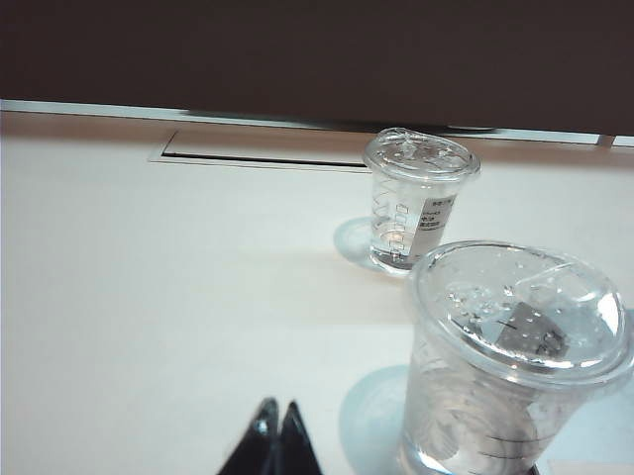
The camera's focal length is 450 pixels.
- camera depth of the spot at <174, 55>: 637 mm
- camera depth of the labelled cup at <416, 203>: 369 mm
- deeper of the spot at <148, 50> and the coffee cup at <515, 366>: the spot at <148, 50>
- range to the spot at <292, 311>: 366 mm
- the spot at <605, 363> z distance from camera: 170 mm
